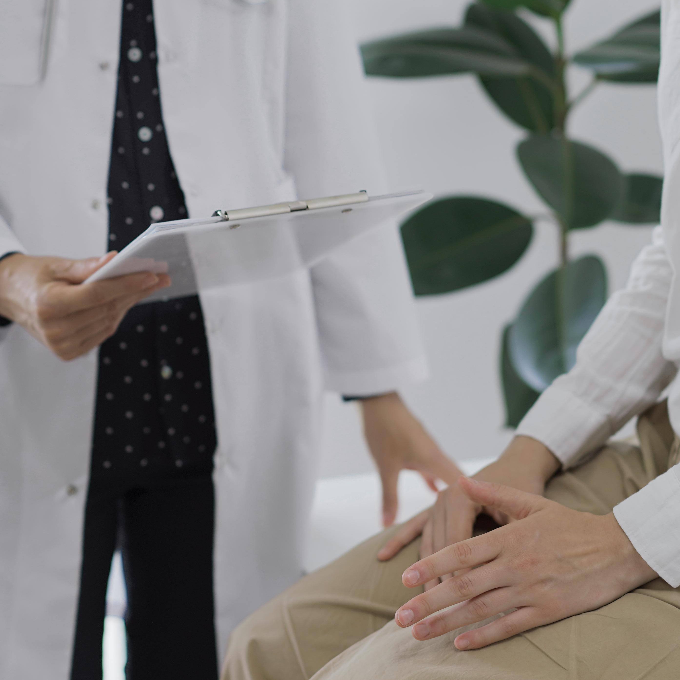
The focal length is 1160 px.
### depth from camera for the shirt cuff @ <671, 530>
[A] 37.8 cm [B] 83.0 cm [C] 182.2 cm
B

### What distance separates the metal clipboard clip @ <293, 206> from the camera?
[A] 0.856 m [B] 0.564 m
A

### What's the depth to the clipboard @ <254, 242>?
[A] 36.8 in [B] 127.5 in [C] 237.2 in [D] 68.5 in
A

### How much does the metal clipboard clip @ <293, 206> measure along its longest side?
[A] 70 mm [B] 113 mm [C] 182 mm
B

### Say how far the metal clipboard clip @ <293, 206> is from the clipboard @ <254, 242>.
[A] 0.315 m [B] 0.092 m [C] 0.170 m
B

